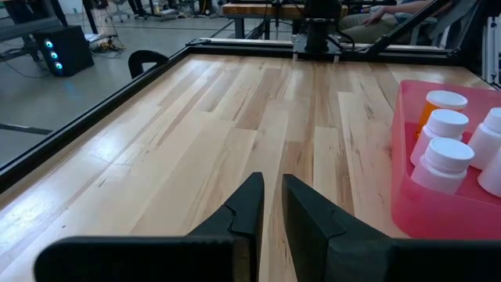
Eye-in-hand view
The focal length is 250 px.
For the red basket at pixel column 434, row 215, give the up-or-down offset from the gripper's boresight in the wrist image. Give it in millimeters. 77 millimeters down.
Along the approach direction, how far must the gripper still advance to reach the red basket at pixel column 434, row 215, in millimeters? 87 millimeters.
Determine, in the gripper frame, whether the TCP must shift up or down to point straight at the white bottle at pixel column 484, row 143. Down.
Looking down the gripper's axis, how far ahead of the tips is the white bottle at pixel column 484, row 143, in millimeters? 198 millimeters.
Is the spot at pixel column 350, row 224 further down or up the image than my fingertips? Down.
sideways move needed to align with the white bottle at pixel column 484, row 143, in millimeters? 278 millimeters right.
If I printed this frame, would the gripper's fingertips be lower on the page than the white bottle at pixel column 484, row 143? Yes.
